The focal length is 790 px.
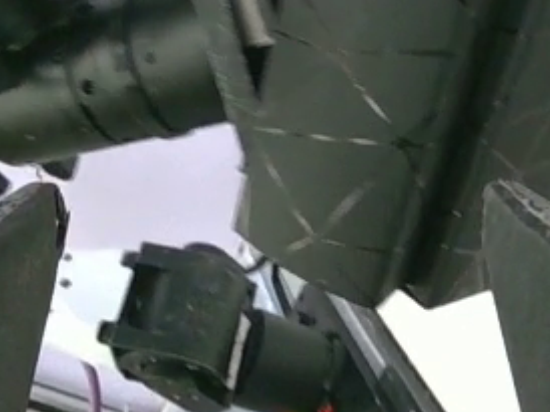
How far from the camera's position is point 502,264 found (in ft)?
0.456

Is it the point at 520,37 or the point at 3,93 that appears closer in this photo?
the point at 520,37

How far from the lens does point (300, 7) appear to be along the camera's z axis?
0.659ft

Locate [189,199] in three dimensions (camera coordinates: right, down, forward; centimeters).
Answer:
(-8.7, -0.8, 81.0)

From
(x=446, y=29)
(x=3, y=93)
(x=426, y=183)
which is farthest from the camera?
(x=3, y=93)

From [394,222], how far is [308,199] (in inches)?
0.99

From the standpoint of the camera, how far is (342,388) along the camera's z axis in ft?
1.642

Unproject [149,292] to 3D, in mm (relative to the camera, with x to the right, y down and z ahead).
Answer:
(-73, 49, 465)

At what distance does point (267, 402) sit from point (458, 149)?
31.8 cm

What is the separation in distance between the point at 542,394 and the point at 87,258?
38.7 centimetres

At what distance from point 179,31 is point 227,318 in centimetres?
25.9

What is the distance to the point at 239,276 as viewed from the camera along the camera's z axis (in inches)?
19.28

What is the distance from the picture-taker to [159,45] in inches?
9.64

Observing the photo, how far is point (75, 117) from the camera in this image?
26.5cm

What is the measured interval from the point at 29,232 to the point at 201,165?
67.0 centimetres

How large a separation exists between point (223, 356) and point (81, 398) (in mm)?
387

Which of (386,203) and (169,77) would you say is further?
(169,77)

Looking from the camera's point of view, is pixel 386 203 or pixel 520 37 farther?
pixel 386 203

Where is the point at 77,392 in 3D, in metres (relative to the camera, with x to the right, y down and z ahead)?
(-0.194, 0.181, 0.798)

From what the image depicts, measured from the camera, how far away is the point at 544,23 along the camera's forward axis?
191mm

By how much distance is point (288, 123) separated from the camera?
8.59 inches

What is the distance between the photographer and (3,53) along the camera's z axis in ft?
0.828

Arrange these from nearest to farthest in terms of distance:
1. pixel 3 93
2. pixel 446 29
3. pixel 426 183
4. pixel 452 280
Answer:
pixel 446 29, pixel 426 183, pixel 452 280, pixel 3 93
